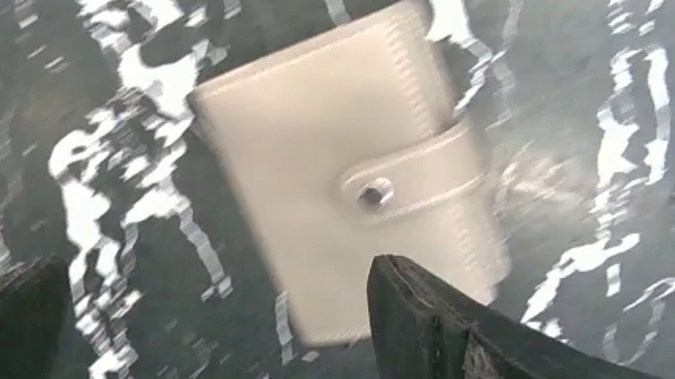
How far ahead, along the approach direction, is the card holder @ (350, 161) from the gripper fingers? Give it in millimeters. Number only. 56
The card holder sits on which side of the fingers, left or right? right
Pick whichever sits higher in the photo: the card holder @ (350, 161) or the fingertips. the card holder @ (350, 161)
